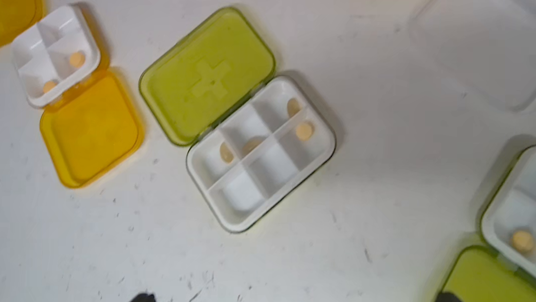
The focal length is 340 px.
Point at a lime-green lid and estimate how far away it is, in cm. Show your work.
Position in the image: (208, 77)
Edge pixels: (155, 117), (257, 35)
Size in the image = sqrt((257 - 155)^2 + (117 - 35)^2) = 131 px
Actual size ≈ 10.1 cm
Depth = focal length * actual size / size in the image = 340 * 10.1 / 131 = 26.2 cm
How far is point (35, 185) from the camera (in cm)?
26.8
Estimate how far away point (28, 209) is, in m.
0.26
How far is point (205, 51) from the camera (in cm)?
27.2
